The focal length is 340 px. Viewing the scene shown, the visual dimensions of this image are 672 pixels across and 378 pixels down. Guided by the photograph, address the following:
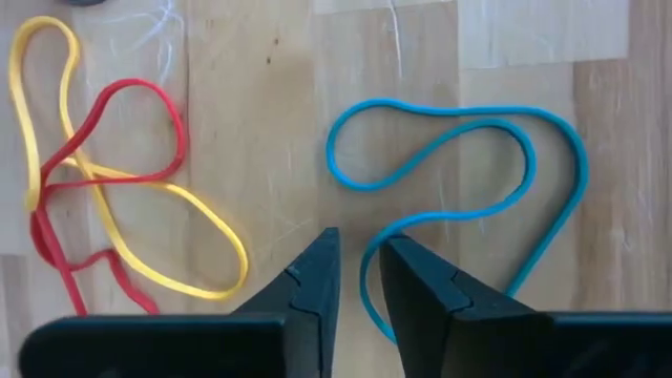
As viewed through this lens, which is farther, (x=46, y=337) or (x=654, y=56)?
(x=654, y=56)

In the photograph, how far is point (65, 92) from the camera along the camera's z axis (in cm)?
12.1

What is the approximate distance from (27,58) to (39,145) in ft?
0.10

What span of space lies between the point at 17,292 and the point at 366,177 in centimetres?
14.4

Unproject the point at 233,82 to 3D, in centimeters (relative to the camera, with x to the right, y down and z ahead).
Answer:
(-3.2, -3.4, 11.0)

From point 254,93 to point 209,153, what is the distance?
0.03m

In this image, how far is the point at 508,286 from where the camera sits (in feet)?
0.33

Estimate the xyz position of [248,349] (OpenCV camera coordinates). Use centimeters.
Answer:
(-0.9, 1.6, 3.4)

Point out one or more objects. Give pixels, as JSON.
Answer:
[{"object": "flat blue rubber band", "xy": [461, 215]}]

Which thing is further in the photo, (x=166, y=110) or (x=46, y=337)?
(x=166, y=110)

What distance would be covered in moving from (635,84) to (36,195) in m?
0.20

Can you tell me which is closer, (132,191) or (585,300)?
(585,300)

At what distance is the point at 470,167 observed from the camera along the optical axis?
99mm

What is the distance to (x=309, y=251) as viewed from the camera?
3.38 inches

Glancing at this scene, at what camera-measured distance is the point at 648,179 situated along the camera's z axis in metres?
0.09

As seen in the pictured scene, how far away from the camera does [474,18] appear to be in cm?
9.6

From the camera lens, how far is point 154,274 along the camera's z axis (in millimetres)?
120

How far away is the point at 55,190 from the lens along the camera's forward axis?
0.12 m
